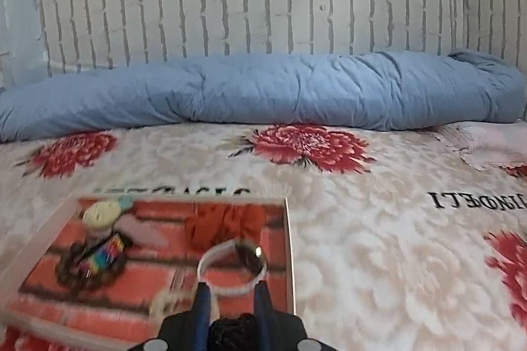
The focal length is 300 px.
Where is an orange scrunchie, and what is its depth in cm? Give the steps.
Position in the image: (214, 224)
Edges: (185, 227), (262, 227)
Span in pixels = 262 - 185 = 77 px
True span: about 9.3 cm
Depth = focal length * true span / span in pixels = 300 * 9.3 / 77 = 36.2 cm
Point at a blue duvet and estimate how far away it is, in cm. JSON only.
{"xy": [377, 91], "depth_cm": 66.1}
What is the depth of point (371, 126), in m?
0.695
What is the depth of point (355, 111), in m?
0.678
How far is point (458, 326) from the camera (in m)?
0.230
